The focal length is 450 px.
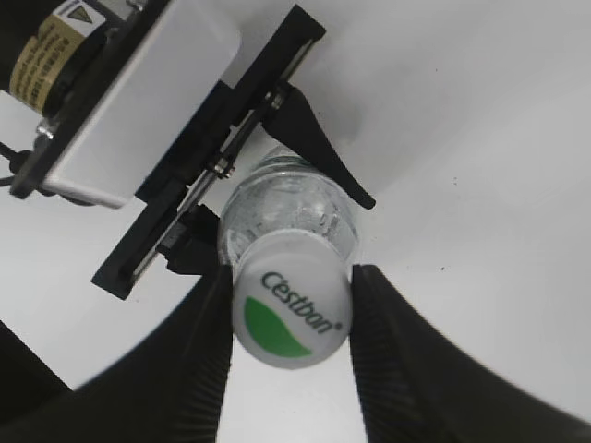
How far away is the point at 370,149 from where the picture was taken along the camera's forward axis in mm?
302

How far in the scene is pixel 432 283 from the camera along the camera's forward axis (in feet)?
1.03

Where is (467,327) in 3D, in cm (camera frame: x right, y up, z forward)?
(11.9, -8.6, 31.8)

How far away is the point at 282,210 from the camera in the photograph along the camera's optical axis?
173mm

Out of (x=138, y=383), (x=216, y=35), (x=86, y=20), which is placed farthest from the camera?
(x=86, y=20)

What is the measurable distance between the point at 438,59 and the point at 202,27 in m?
0.20

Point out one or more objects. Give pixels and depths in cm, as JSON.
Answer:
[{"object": "cap", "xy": [293, 311], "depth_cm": 11.4}]

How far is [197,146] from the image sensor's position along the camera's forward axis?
0.632 ft

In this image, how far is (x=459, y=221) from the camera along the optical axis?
0.31 m

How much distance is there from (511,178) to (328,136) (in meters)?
0.13

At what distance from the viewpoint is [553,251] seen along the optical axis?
0.31m

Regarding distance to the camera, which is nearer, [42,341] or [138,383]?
[138,383]

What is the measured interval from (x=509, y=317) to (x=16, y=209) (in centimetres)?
34.2

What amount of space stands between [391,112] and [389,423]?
242 millimetres

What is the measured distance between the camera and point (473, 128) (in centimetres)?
30.1

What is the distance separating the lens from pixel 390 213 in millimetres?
307

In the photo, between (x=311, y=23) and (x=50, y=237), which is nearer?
(x=311, y=23)

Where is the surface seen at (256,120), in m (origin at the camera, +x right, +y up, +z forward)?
(-0.020, 0.041, 0.219)
